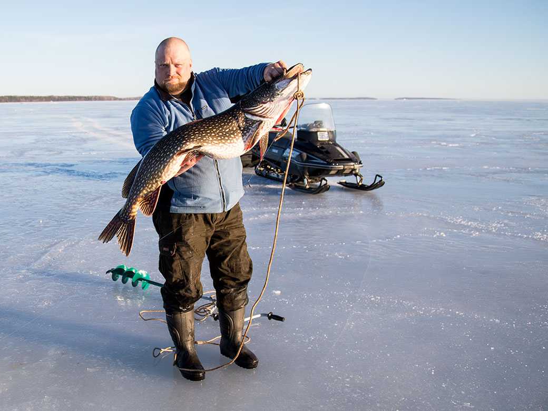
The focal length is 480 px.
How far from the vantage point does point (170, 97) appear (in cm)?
254

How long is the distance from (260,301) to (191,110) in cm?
162

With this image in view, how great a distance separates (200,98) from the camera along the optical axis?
2658 millimetres

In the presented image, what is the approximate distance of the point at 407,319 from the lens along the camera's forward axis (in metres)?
3.32

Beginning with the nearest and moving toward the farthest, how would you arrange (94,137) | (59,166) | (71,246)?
(71,246) < (59,166) < (94,137)

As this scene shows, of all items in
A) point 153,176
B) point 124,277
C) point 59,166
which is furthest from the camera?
point 59,166

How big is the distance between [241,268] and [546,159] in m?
10.8

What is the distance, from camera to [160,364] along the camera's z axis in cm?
283

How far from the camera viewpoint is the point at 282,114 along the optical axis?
2464mm

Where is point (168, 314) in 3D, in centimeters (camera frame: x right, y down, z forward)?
(-60, 62, 276)

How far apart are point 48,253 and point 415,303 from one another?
132 inches

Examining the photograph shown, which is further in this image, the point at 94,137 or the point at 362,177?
the point at 94,137

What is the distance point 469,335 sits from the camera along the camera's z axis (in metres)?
3.09

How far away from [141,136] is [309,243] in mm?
2877

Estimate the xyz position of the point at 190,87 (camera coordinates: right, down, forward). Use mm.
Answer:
(-452, -638, 2635)

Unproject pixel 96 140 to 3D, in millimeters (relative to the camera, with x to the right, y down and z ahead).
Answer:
(-5779, -2105, 15916)

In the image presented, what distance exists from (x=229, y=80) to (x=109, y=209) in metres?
4.25

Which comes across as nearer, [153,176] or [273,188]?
[153,176]

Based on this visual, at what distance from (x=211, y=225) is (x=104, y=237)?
21.9 inches

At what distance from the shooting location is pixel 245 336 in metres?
3.03

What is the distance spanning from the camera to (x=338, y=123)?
84.3 feet

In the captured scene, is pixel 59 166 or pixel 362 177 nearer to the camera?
pixel 362 177

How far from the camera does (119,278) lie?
4046mm
